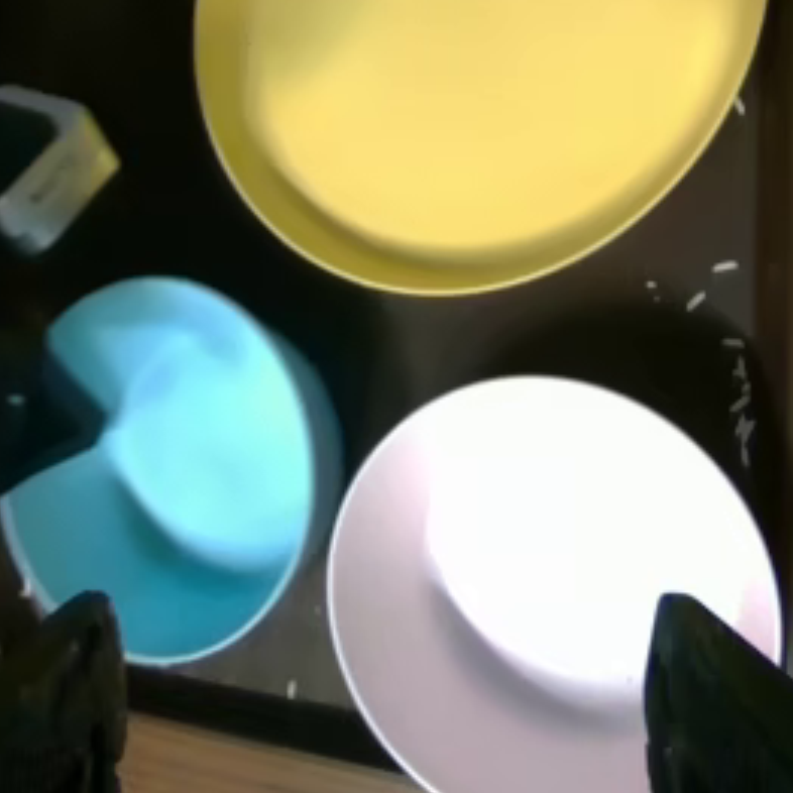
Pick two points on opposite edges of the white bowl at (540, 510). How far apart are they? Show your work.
Real size ~ 12.4 cm
Opposite edges: (413, 775), (671, 423)
Apparent size = sqrt((671 - 413)**2 + (775 - 423)**2) = 436 px
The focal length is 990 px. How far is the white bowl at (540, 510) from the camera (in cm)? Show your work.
Distance = focal length * real size / apparent size = 990 * 12.4 / 436 = 28.2 cm
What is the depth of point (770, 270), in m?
0.277
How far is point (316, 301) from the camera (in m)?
0.340
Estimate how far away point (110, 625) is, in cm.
9.9
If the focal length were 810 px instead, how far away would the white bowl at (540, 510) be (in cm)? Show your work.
Distance = focal length * real size / apparent size = 810 * 12.4 / 436 = 23.0 cm
